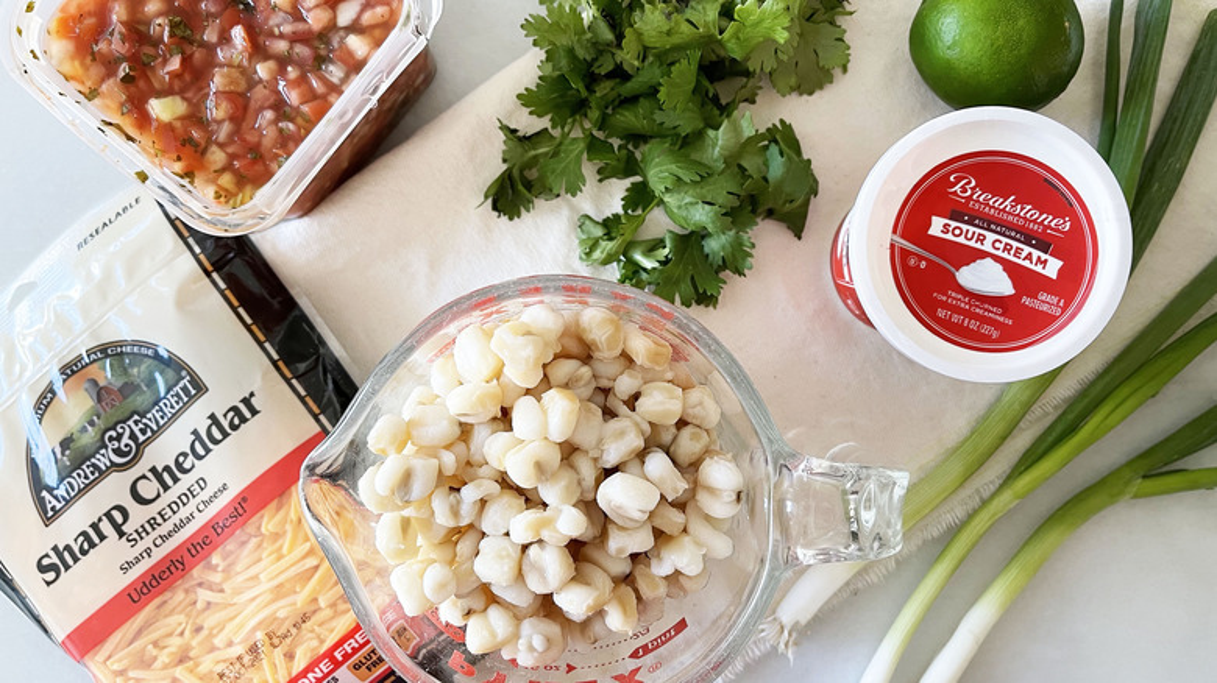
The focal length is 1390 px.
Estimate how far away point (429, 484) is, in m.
0.408
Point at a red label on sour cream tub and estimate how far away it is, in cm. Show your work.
Position in the image: (993, 251)
Edges: (893, 234), (1096, 268)
Span in pixels = √((1096 - 893)² + (268 - 234)²) = 206 px
Actual span ≈ 6.9 cm
Distance = focal length × actual span / span in pixels = 1390 × 6.9 / 206 = 46.6 cm
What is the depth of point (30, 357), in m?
0.485
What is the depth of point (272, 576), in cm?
48.1
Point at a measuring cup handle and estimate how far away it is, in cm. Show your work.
Position in the image: (838, 510)
Edges: (774, 504), (902, 516)
Span in pixels = √((902 - 774)² + (516 - 504)²) = 129 px
Actual span ≈ 4.0 cm
Distance = focal length × actual span / span in pixels = 1390 × 4.0 / 129 = 43.1 cm
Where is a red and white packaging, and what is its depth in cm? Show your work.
Position in the image: (985, 245)
Edges: (832, 270), (1128, 223)
Span in pixels = √((1128 - 832)² + (270 - 223)²) = 300 px
Actual span ≈ 10.1 cm
Distance = focal length × actual span / span in pixels = 1390 × 10.1 / 300 = 46.8 cm
